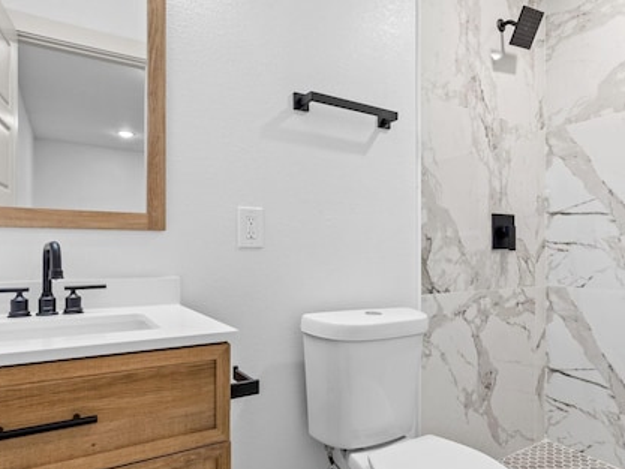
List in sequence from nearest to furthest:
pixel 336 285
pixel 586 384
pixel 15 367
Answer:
pixel 15 367 < pixel 336 285 < pixel 586 384

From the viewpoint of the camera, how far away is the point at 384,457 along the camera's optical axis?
1.21 meters

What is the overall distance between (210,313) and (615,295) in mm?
1674

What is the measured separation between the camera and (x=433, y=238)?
5.94 ft

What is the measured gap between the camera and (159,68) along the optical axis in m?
1.31

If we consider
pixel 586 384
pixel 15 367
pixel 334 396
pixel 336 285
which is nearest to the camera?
pixel 15 367

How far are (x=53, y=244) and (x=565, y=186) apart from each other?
204cm

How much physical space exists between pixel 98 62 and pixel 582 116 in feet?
6.34

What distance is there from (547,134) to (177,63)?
173 cm

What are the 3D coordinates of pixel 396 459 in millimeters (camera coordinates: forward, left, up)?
(1197, -223, -595)

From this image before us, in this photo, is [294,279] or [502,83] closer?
[294,279]

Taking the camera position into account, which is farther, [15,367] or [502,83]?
[502,83]

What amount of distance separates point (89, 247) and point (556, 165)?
1988 mm

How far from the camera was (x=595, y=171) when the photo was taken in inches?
78.7

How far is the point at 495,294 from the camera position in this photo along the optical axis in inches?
78.4

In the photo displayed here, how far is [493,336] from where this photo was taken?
198cm

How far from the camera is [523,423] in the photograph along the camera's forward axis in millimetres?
2064

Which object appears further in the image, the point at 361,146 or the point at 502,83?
the point at 502,83

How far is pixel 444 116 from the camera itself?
1.88m

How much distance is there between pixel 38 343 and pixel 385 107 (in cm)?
135

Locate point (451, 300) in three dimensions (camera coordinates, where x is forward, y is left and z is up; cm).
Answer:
(185, -57, -27)

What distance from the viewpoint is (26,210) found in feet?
3.85

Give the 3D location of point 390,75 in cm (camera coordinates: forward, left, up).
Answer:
(174, -29, 58)
